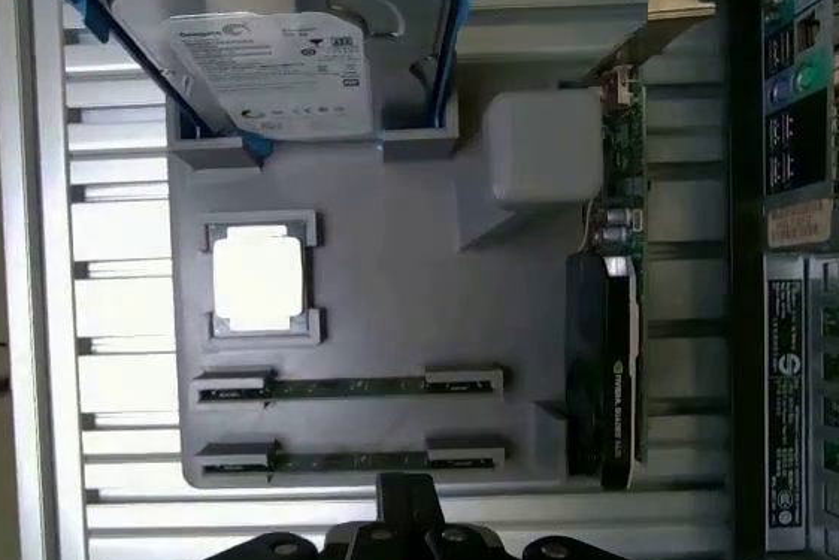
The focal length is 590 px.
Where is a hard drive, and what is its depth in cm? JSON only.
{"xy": [279, 73], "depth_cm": 20.8}
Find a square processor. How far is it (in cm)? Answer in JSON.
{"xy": [256, 278], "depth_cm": 28.0}
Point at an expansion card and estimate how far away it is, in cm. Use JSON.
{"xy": [609, 356], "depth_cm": 21.8}
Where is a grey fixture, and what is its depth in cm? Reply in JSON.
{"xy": [390, 281], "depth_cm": 29.1}
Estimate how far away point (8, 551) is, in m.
1.238
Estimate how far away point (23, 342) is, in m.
0.306
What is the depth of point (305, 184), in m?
0.291
